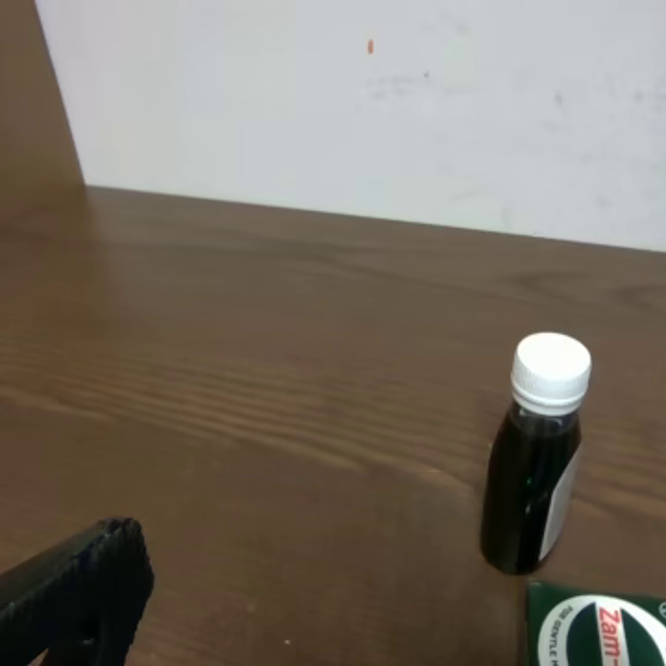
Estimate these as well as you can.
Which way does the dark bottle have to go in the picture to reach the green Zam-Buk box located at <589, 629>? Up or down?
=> down
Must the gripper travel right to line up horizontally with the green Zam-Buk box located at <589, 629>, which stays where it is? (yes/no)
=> yes
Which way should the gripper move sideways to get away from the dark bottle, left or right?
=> left
